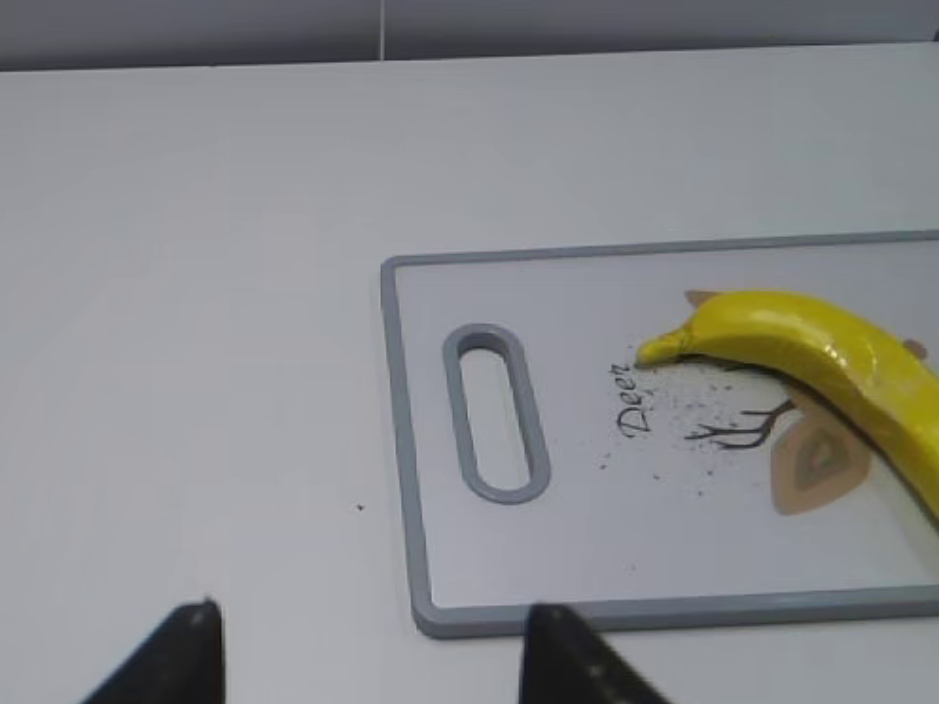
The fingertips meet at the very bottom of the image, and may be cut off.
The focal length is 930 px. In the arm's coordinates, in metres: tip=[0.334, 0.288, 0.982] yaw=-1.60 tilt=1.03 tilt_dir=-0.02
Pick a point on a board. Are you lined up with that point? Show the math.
Board: pixel (693, 492)
Where the gripper would land, going straight down: below the image
Gap right in the image: about 0.143 m
Gap up in the image: about 0.185 m
Image right, in the arm's axes = (cos(yaw), sin(yaw)) = (cos(-1.60), sin(-1.60)) = (-0.029, -1.000)
Image up, in the arm's axes = (-sin(yaw), cos(yaw)) = (1.000, -0.029)
Move = gap right * image right + gap up * image up = 0.143 * (-0.029, -1.000) + 0.185 * (1.000, -0.029) = (0.181, -0.148) m
New position = tip + move = (0.334, 0.288) + (0.181, -0.148) = (0.515, 0.140) m
Length of the move = sqrt(0.181^2 + (-0.148)^2) = 0.234 m
Lined up (within 0.02 m)? 0.234 >= 0.02, so no
